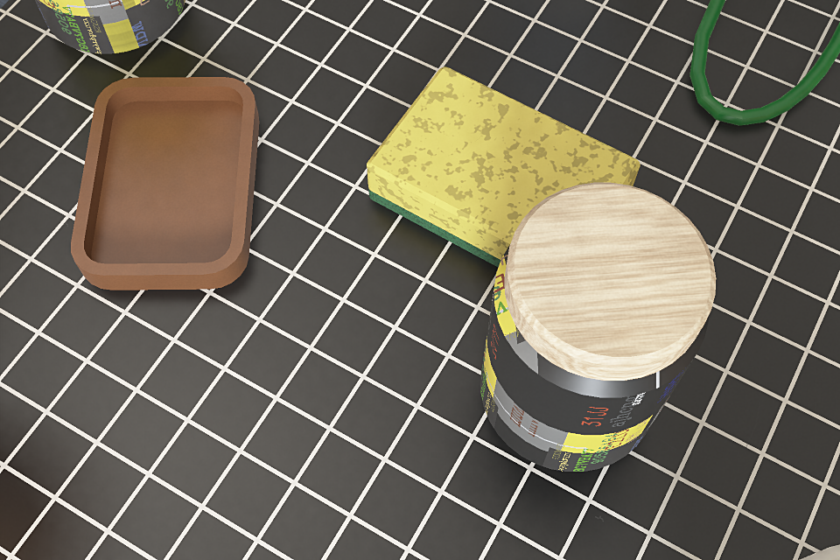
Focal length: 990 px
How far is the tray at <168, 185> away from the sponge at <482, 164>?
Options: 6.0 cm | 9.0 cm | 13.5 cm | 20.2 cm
13.5 cm
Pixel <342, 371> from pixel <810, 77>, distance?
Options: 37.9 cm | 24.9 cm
24.9 cm
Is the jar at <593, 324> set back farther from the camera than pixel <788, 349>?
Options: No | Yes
No
